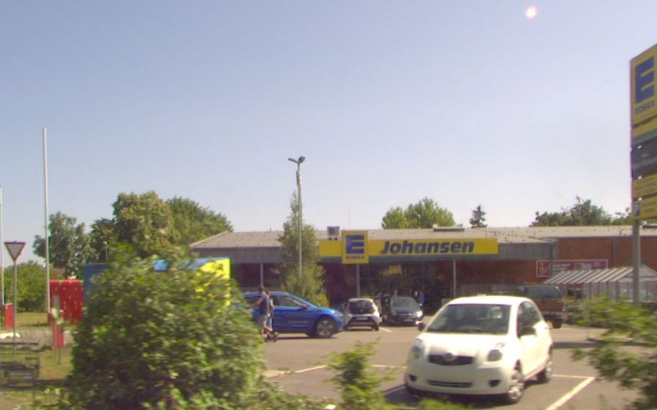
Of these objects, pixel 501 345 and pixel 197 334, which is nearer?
pixel 197 334

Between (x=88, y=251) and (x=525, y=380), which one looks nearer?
(x=525, y=380)

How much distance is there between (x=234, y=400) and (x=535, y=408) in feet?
15.5

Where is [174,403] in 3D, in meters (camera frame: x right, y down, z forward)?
(-1.73, 2.14, 7.83)

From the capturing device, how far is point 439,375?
1061cm

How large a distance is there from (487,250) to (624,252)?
13124 mm

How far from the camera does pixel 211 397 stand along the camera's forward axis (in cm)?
831

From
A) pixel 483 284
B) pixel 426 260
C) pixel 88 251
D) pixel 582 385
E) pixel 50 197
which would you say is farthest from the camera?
pixel 88 251

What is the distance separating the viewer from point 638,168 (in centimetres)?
2192

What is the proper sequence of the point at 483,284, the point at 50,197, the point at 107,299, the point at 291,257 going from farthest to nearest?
the point at 483,284, the point at 291,257, the point at 50,197, the point at 107,299

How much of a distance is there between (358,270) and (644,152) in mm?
28110

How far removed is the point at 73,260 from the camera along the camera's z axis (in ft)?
227

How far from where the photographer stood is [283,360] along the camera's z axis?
55.2ft

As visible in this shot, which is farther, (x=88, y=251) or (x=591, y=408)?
(x=88, y=251)

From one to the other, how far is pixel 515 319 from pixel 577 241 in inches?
1815

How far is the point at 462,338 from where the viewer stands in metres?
11.0

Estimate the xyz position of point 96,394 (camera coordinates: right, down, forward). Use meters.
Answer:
(-2.92, 2.28, 8.76)

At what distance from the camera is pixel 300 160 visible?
36480 mm

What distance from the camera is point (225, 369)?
27.9ft

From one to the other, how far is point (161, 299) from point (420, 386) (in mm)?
4419

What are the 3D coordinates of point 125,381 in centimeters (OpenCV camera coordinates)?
(-252, 209, 867)

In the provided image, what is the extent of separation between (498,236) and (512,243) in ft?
31.0

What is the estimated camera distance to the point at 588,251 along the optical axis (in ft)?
180
